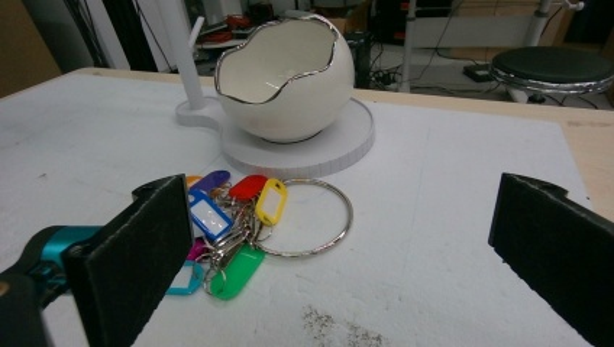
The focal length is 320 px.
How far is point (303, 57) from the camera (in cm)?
33.4
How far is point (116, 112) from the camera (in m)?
0.45
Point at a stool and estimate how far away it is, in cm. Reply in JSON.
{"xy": [540, 70], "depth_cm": 89.5}
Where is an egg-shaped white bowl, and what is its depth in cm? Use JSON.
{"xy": [310, 84], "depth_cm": 25.5}
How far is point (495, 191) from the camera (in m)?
0.26
